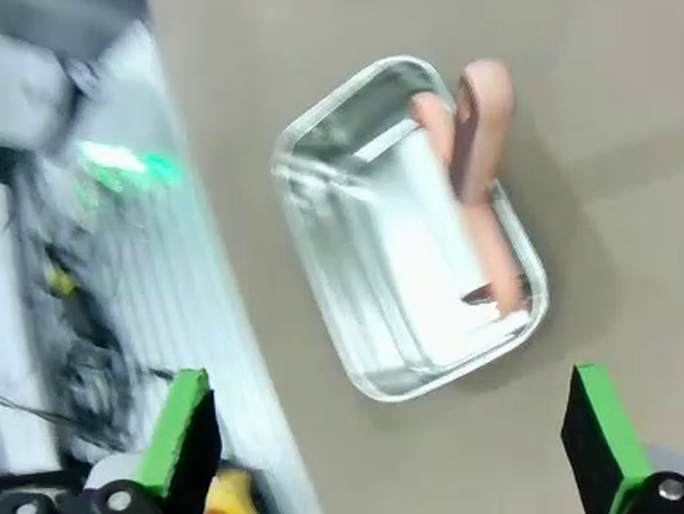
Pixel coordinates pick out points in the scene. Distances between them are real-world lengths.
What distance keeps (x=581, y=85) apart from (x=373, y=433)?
0.869 ft

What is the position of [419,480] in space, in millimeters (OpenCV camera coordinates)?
(49, 147, 393)

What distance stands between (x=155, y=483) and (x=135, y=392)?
29.90 inches

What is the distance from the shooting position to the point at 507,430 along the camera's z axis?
36.1 centimetres

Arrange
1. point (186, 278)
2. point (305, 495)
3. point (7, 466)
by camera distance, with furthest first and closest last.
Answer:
point (7, 466)
point (186, 278)
point (305, 495)

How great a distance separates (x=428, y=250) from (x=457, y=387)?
90mm

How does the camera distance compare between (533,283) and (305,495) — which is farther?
(305,495)

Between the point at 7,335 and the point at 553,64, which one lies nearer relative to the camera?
the point at 553,64

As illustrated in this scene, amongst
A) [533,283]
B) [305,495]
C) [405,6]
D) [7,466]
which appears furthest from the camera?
[7,466]

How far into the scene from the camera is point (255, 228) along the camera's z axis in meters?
0.49

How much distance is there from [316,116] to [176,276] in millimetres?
440

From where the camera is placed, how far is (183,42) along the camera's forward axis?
571 mm

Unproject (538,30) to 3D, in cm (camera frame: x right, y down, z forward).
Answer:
(12.3, -14.4, 36.6)

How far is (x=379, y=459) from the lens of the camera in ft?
1.35

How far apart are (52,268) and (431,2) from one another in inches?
28.66

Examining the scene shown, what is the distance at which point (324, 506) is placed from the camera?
43.6 cm

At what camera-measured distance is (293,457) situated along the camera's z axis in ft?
2.11

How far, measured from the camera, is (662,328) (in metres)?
0.31

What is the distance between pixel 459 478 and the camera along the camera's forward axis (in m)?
0.38

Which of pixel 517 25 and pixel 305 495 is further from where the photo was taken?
pixel 305 495

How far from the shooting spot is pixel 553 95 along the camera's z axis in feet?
1.18

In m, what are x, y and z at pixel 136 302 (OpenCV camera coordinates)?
(-0.278, 0.063, 0.816)

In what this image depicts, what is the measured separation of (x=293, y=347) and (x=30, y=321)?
68.1cm
